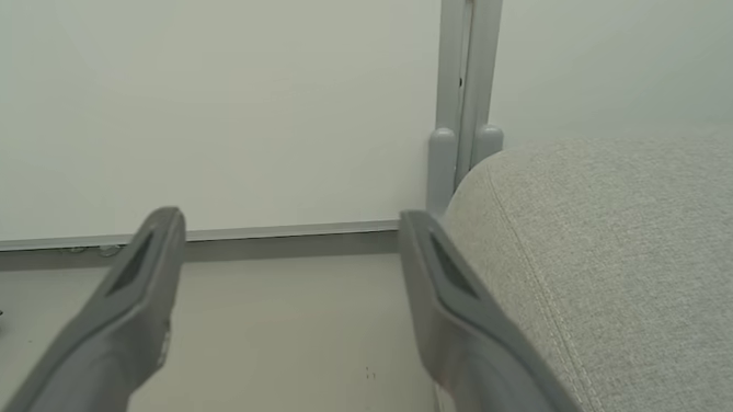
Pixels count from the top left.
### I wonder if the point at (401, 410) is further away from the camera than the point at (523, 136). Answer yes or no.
No

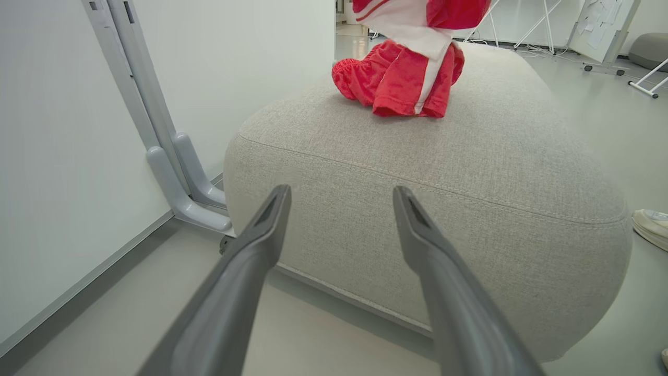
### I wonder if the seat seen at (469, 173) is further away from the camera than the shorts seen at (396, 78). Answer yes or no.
No

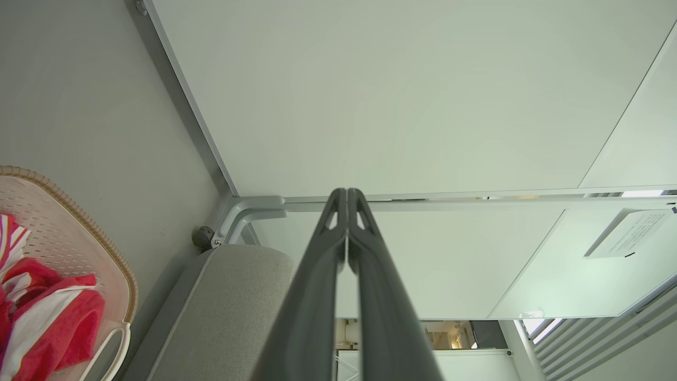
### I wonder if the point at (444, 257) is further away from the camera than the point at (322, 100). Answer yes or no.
Yes

